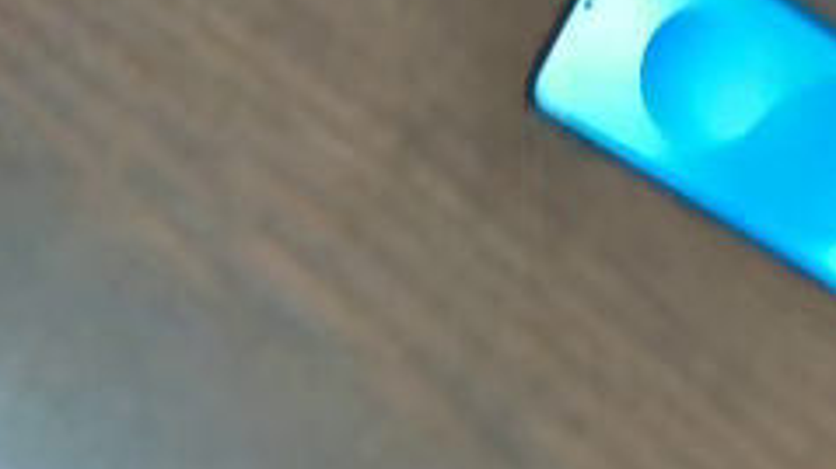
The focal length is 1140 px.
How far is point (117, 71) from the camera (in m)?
0.318
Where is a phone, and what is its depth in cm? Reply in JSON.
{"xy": [697, 75], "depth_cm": 36.0}
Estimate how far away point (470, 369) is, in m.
0.352
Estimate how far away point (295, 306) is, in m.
0.336
